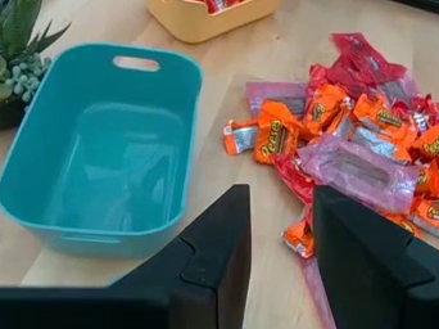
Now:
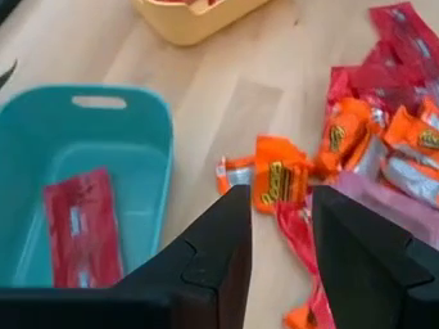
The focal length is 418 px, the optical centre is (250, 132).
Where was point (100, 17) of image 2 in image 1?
[116, 15]
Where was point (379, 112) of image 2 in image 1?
[347, 98]
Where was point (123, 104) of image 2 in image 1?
[157, 67]
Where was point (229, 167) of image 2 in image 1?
[235, 127]
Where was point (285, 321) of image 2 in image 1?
[284, 235]
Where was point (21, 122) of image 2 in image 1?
[70, 71]
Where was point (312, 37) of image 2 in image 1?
[291, 49]
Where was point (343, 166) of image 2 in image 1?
[323, 131]
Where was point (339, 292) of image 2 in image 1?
on the gripper
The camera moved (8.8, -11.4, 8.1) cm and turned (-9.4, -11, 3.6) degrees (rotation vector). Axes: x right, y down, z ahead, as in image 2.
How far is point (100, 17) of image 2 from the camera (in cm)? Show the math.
Match in image 1: (116, 15)
Lens distortion: small
Without the rotation = (116, 15) rotated by (9.4, 11, -3.6) degrees = (186, -50)
Shift in x = 186 - 100 = 86 px
Pixels from centre = 186 - 250 = -64 px
Depth = (focal length · move right - pixels from centre · move ahead) / shift = (418 · 8.8 - (-64) · 8.1) / 86 = (3678.4 - (-518.4)) / 86 = 4196.8 / 86 = 48.8 cm
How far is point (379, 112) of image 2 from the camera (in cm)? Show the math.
Match in image 1: (347, 98)
Lens distortion: small
Without the rotation = (347, 98) rotated by (9.4, 11, -3.6) degrees = (436, 13)
Shift in y = 13 - 112 = -99 px
Pixels from centre = 13 - 132 = -119 px
Depth = (focal length · move down - pixels from centre · move ahead) / shift = (418 · (-11.4) - (-119) · 8.1) / (-99) = (-4765.2 - (-963.9)) / (-99) = -3801.3 / (-99) = 38.4 cm
